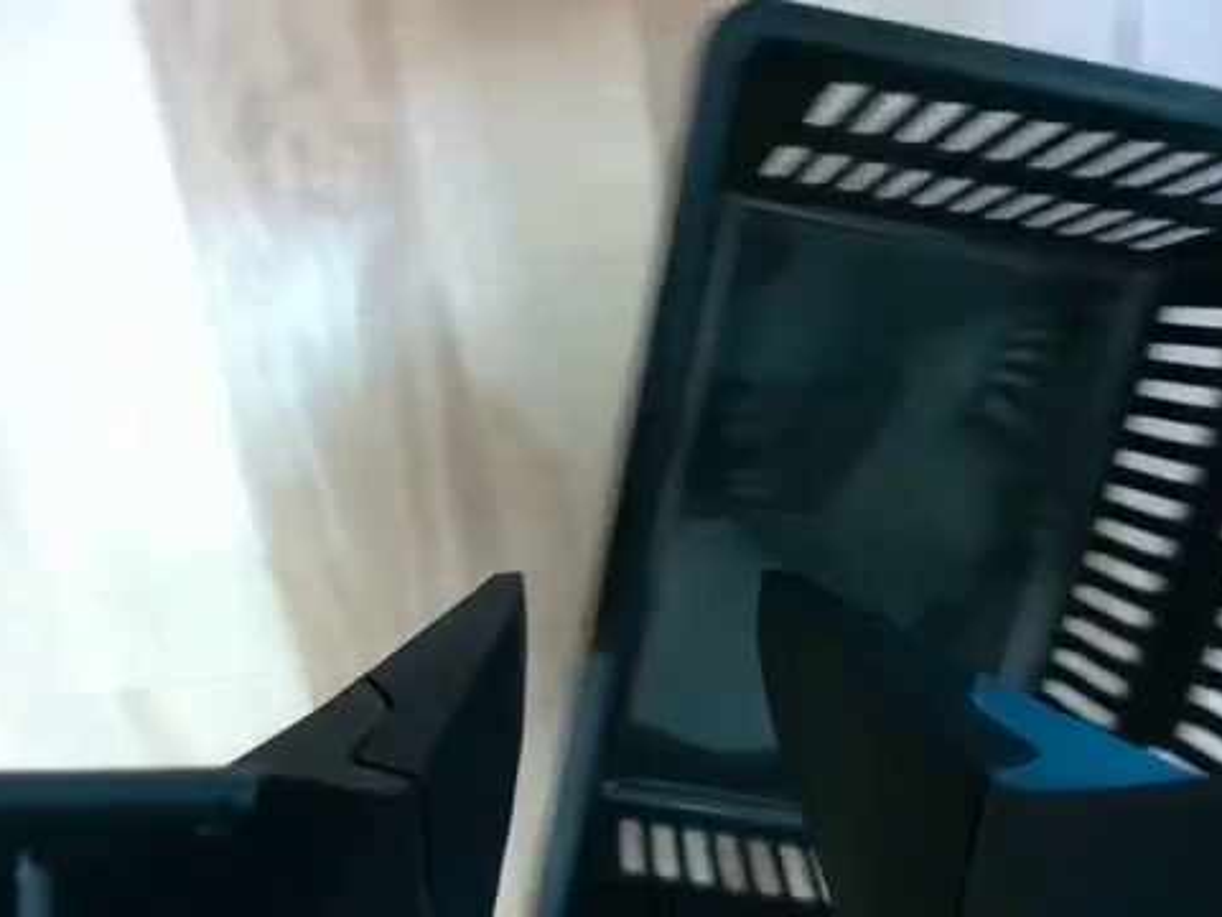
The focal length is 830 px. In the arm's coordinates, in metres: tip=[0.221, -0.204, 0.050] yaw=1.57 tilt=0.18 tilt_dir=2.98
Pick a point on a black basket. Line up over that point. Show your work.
Black basket: pixel (1006, 406)
Going straight down, the gripper lands at: (606, 506)
Gap right in the picture ≈ 0.082 m
Gap up in the picture ≈ 0.021 m
Picture right, in the arm's axes = (cos(yaw), sin(yaw)) = (cos(1.57), sin(1.57)) = (0.001, 1.000)
Picture up, in the arm's axes = (-sin(yaw), cos(yaw)) = (-1.000, 0.001)
Move = gap right × picture right + gap up × picture up = 0.082 × (0.001, 1.000) + 0.021 × (-1.000, 0.001) = (-0.021, 0.082) m
Goal = tip + move = (0.221, -0.204) + (-0.021, 0.082) = (0.200, -0.122) m
Distance to move = √((-0.021)² + 0.082²) = 0.085 m
Lined up already (within 0.02 m)? 0.085 ≥ 0.02, so no
